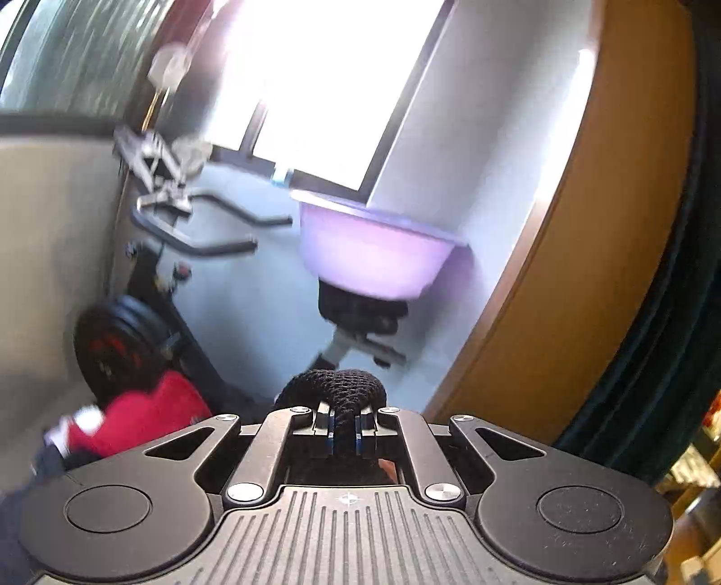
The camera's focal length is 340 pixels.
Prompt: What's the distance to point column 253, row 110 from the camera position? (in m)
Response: 1.132

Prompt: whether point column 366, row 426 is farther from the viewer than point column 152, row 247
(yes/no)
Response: No.

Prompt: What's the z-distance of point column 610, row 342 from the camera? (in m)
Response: 0.506

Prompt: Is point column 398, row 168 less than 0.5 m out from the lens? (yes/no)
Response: No.

